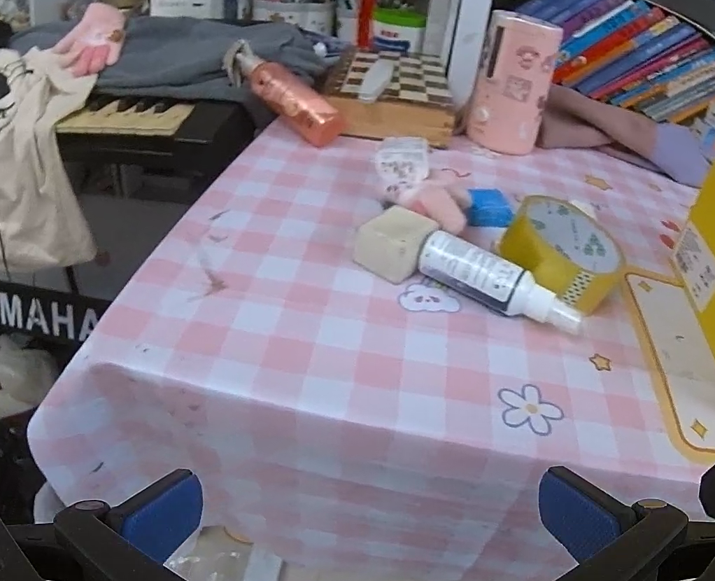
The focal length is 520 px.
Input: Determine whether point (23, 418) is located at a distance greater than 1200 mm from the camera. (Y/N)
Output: N.
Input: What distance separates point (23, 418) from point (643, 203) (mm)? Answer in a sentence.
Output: The distance is about 1085 mm.
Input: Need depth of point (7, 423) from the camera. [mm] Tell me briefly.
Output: Looks like 819 mm.
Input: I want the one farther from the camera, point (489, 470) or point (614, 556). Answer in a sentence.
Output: Point (489, 470) is further.
